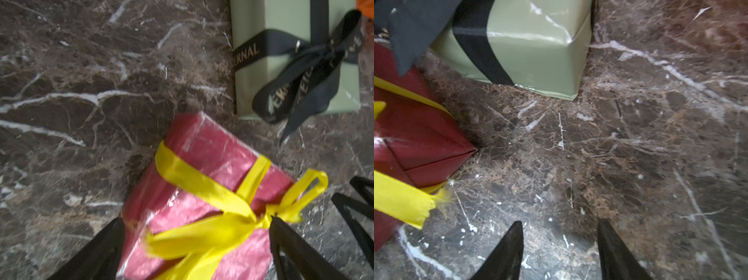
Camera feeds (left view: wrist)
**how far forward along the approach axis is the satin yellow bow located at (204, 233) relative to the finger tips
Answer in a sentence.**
The satin yellow bow located at (204, 233) lies ahead of the gripper tips, along the gripper axis, by 0.8 inches.

